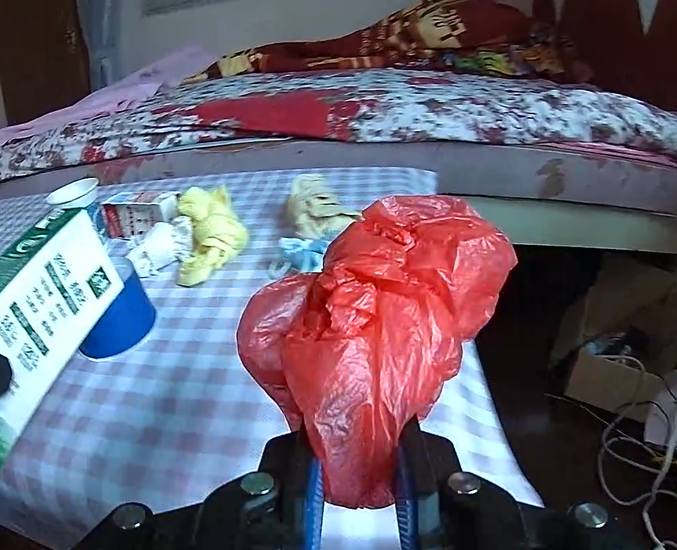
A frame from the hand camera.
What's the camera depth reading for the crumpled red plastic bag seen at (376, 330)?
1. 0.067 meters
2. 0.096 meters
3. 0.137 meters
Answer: 2
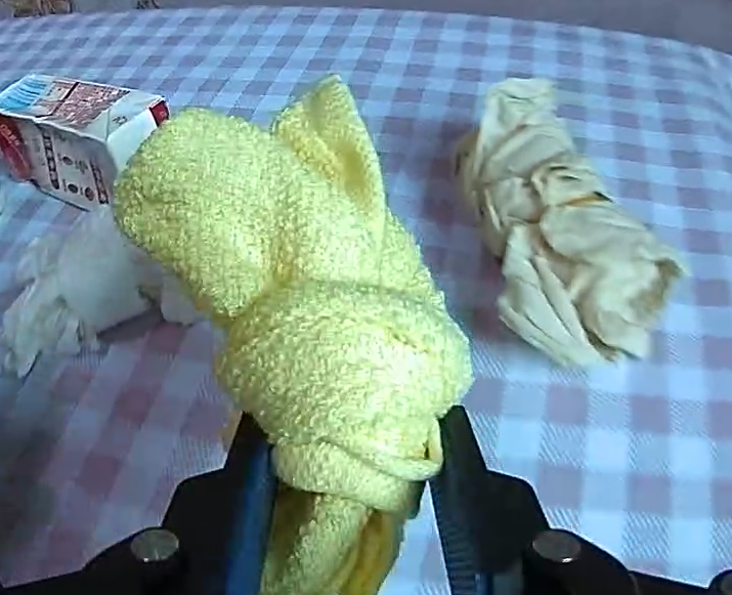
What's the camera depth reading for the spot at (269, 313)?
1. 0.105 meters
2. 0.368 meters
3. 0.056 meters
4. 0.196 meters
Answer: 1
